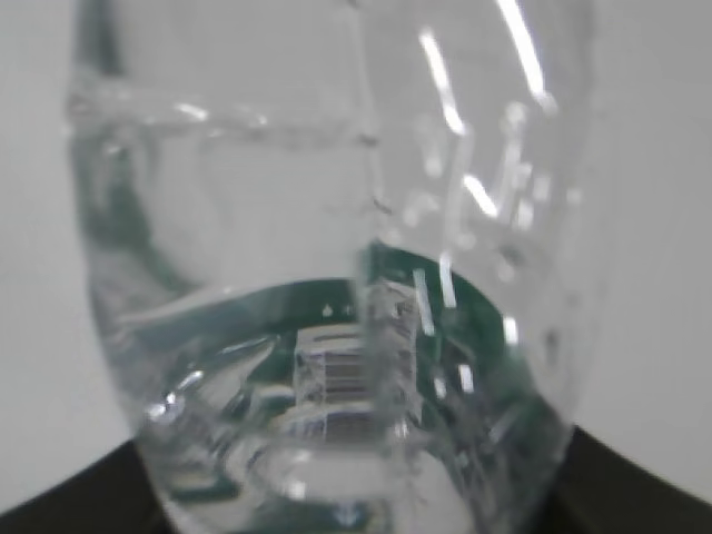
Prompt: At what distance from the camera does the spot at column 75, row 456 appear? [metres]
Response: Around 0.335 meters.

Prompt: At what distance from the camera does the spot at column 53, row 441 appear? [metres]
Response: Around 0.322 meters.

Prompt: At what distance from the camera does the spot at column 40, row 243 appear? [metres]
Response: Around 0.342 meters.

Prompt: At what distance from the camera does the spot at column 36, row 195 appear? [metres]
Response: Around 0.344 meters.

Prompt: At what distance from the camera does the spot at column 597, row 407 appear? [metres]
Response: Around 0.292 meters.

